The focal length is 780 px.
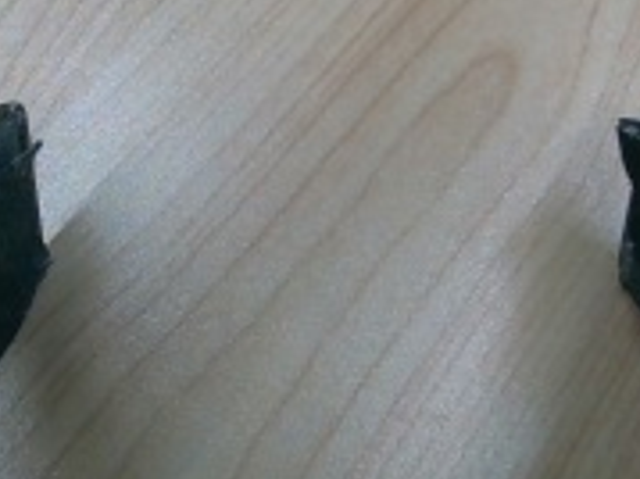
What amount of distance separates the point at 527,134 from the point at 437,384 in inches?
1.52

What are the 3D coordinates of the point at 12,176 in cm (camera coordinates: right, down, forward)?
(-3.3, -0.7, 8.0)

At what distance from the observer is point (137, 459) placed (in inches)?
3.72

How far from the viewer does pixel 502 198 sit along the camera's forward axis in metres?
0.109

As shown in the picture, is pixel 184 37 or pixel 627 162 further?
pixel 184 37

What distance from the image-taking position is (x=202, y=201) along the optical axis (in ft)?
0.348

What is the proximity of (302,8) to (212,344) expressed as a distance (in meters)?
0.054

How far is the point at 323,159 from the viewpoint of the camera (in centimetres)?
10.9

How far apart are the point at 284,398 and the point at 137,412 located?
18 millimetres

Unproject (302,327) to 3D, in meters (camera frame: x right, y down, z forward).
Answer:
(-0.002, 0.011, 0.101)

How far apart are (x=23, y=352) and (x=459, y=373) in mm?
55

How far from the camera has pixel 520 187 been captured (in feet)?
0.359

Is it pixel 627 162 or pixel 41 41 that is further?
pixel 41 41

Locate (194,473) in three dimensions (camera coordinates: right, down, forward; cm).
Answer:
(-1.5, 2.8, 9.4)

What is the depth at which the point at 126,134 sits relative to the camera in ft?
0.358

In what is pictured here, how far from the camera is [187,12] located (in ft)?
0.383

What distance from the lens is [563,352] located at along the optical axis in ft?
0.333

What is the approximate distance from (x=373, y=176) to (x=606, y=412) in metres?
0.042

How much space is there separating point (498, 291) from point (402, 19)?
1.75 inches

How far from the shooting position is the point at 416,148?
11.1cm
